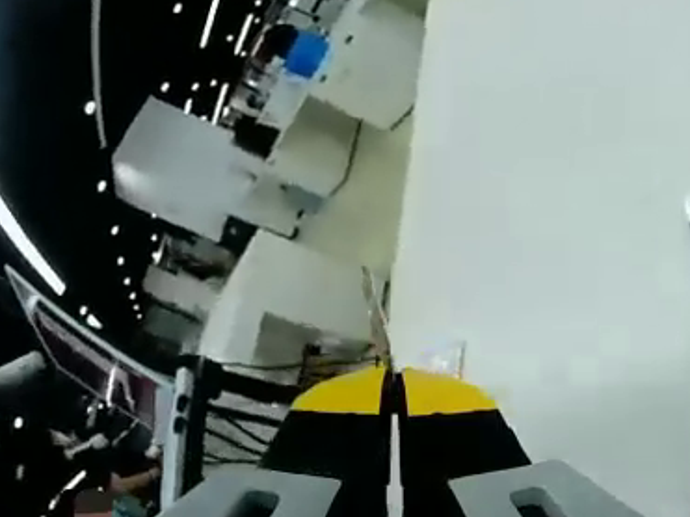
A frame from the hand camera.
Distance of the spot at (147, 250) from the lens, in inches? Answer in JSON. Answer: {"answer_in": 186.0}
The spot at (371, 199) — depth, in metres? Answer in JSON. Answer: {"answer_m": 2.793}
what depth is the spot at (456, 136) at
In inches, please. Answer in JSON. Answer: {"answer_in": 16.1}
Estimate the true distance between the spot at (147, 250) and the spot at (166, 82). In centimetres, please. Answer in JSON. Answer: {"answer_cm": 214.2}
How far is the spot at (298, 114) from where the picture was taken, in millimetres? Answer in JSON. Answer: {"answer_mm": 3432}
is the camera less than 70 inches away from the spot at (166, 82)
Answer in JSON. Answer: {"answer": false}
